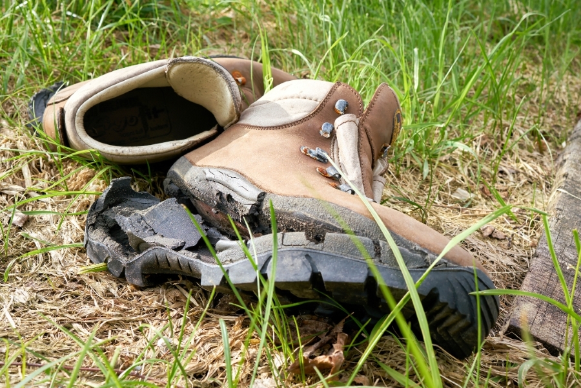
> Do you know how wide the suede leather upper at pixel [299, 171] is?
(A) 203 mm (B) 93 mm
B
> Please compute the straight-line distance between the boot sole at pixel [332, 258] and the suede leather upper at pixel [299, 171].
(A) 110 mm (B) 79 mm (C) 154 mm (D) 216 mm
A
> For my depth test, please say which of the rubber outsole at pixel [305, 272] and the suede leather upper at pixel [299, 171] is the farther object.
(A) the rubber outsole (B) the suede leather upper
B
